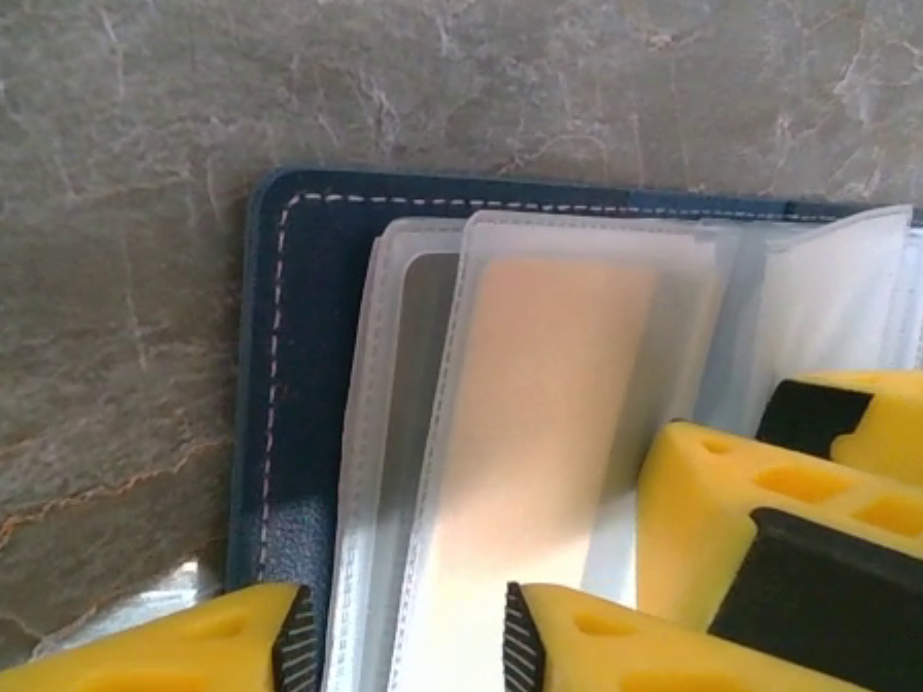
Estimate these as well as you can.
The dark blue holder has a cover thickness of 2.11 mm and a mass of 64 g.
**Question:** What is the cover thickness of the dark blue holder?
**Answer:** The cover of the dark blue holder is 2.11 mm thick.

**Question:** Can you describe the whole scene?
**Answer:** A dark blue holder with light stitching along its edge lies on a grey-brown surface with pale veins. Clear and frosted plastic sleeves are layered inside it, and one looks pale orange. Yellow gripper parts with black pads reach in from the bottom and right.

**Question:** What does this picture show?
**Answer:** It shows an open dark blue holder with clear plastic sleeves on a grey stone-patterned surface, with yellow and black gripper fingers in view.

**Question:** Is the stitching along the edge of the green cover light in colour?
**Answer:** Yes, but the cover is dark blue.

**Question:** Q: in the gripper's own frame, how should the end effector translate to align with the point @ (x=563, y=404)? Tell me briefly.
**Answer:** Move 2.2 cm right and 1.0 cm up.

**Question:** Teleop check — nudging the hand 7.9 cm forward, would it still be short of the point @ (x=563, y=404)? Yes or no?
**Answer:** No.

